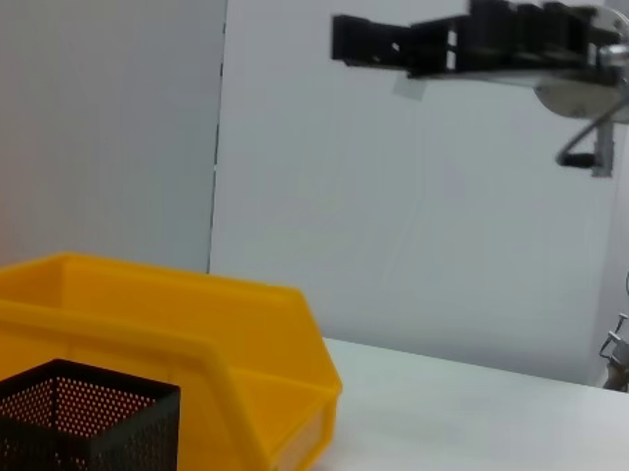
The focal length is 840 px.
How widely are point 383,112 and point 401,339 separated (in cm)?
23.6

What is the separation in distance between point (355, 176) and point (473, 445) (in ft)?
1.098

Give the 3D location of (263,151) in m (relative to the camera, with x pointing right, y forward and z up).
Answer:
(-0.054, 0.894, 0.090)

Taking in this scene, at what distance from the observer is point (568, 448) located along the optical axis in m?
0.645

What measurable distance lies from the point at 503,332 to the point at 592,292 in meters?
0.092

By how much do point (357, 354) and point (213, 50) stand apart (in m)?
0.342

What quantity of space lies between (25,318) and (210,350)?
0.366 ft

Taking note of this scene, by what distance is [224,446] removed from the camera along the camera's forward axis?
43.1 centimetres

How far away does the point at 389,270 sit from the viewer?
2.895 ft

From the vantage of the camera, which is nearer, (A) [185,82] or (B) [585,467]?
(B) [585,467]

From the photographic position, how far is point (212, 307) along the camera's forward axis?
0.560 meters

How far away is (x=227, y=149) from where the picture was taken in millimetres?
902

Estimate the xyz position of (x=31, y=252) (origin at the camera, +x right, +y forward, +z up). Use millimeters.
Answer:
(-210, 613, -12)

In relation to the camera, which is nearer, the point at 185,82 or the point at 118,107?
the point at 118,107

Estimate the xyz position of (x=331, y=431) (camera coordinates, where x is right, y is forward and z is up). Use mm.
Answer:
(11, 534, -125)

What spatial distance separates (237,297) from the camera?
55.4 centimetres

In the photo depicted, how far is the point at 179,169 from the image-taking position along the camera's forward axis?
82.6 centimetres

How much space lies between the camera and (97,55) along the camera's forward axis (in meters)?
0.663

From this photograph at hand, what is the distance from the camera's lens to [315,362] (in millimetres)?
548

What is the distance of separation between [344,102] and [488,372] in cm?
30.3

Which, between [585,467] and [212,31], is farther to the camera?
[212,31]

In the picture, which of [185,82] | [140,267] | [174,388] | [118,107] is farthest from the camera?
[185,82]

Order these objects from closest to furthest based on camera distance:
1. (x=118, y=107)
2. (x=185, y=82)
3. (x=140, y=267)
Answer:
(x=140, y=267) < (x=118, y=107) < (x=185, y=82)
